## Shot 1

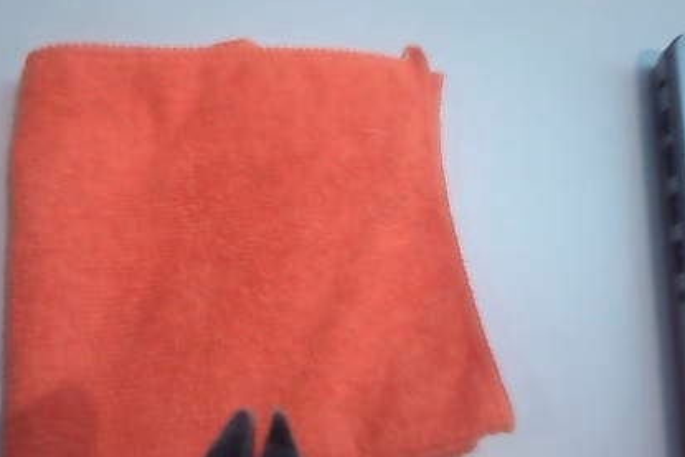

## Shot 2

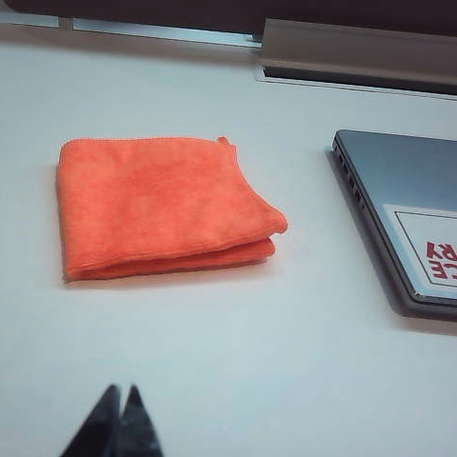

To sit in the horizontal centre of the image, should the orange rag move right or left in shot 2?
Right.
